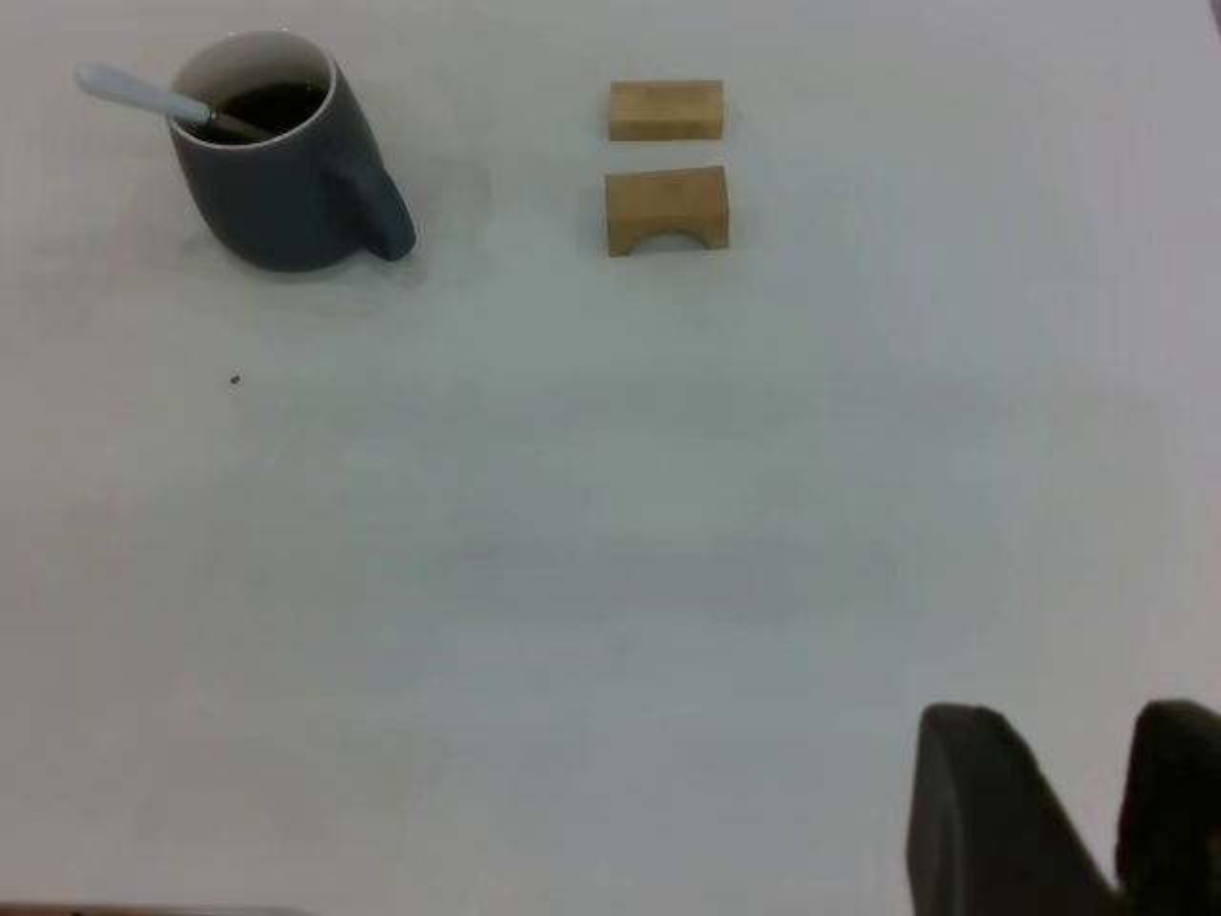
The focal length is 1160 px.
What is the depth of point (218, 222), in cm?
55.6
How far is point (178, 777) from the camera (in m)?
0.466
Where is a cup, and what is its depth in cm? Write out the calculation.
Location: (269, 182)
Opposite edges: (195, 202), (367, 123)
Span in pixels = √((367 - 195)² + (202 - 123)²) = 189 px
Physical span ≈ 8.8 cm
Depth = focal length × physical span / span in pixels = 1160 × 8.8 / 189 = 54.0 cm
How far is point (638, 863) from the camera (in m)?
0.442
